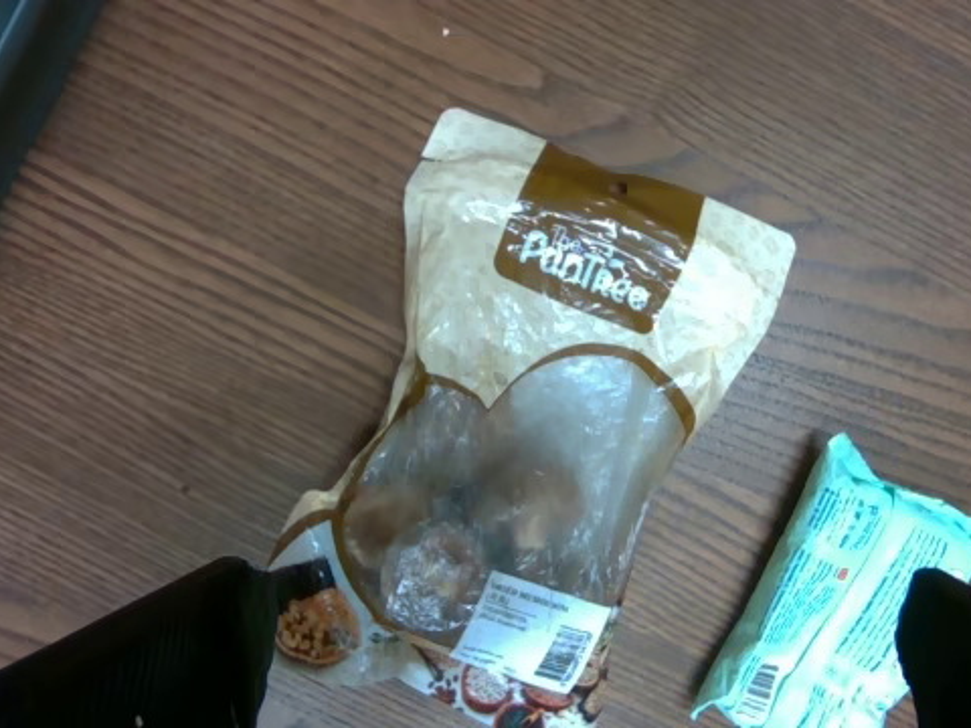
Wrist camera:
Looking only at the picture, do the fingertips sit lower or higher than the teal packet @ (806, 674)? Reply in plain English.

The fingertips are higher in the picture.

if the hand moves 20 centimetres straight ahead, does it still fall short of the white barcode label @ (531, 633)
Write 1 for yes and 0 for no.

0

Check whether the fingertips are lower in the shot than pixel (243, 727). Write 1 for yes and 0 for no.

0.

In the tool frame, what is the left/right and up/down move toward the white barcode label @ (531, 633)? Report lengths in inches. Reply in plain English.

The alignment correction needed for the white barcode label @ (531, 633) in the gripper frame is 0.7 inches to the left and 4.7 inches down.

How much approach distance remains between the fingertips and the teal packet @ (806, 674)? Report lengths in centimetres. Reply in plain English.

Counting only the direction the gripper points, the teal packet @ (806, 674) is ahead of the jaw tips by 10.9 centimetres.

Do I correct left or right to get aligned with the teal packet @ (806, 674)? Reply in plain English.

Compared with the jaws, the teal packet @ (806, 674) is off to the right.

